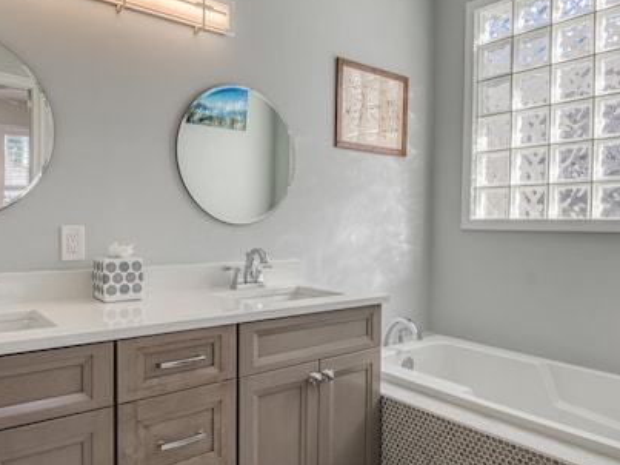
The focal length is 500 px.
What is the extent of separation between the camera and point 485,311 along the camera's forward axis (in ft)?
9.33

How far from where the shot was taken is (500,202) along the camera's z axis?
282 cm

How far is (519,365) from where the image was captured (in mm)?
2545

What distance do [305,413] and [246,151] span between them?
1.15 metres

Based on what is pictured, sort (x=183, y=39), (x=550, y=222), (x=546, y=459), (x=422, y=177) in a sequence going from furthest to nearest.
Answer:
(x=422, y=177), (x=550, y=222), (x=183, y=39), (x=546, y=459)

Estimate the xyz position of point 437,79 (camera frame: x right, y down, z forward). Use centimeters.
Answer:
(77, -92, 309)

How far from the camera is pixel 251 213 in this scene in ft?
7.37

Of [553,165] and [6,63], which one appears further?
[553,165]

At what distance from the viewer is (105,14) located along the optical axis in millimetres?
1807

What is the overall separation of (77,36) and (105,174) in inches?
19.2

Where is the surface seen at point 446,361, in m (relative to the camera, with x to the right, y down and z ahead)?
(0.75, 0.71, 2.79)

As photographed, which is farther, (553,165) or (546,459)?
(553,165)

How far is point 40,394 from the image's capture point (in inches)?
45.4

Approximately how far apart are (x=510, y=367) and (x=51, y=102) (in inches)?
94.0

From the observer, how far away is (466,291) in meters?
2.93

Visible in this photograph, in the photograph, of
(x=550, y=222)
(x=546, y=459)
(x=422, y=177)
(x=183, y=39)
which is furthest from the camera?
(x=422, y=177)

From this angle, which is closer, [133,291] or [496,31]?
[133,291]

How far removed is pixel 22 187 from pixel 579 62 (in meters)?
2.51

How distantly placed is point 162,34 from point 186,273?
3.09ft

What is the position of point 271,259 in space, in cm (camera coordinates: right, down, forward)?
(-18, 13, 232)

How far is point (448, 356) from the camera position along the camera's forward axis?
9.15 feet

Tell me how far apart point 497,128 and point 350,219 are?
98 cm

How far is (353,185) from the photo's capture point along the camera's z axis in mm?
2663
